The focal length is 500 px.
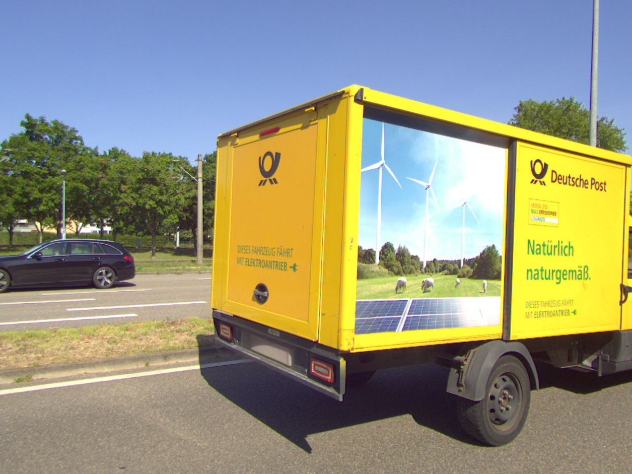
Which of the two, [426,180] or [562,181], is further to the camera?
[562,181]

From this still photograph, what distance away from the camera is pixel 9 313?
8278 millimetres

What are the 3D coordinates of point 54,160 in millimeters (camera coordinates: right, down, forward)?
(-19021, -5352, 34104)

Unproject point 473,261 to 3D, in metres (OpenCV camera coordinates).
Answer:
(1.06, 0.16, 3.53)

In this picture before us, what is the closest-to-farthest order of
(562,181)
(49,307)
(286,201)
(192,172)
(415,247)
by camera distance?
(192,172) → (286,201) → (415,247) → (562,181) → (49,307)

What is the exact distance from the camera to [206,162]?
7.75 ft

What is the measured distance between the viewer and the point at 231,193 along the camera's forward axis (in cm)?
245

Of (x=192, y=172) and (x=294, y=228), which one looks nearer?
(x=192, y=172)

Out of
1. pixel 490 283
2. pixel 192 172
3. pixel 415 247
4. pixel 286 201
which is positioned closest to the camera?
pixel 192 172

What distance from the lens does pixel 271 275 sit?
2.61 m

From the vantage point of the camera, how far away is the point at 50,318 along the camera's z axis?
768 cm

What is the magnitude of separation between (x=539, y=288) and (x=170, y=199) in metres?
2.99

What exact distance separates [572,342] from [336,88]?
297 centimetres

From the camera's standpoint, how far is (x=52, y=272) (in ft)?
43.5

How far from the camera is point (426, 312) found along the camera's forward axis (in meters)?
3.26

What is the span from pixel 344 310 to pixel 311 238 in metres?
0.47

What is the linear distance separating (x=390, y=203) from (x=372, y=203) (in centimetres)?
15

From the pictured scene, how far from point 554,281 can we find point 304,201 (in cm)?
243

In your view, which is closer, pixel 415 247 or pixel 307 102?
pixel 307 102

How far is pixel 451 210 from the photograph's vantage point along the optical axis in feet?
11.2

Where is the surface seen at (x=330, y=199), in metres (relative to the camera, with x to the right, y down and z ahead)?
(0.07, -0.20, 2.84)

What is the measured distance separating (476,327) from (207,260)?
6.73ft

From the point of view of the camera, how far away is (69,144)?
36.3 meters
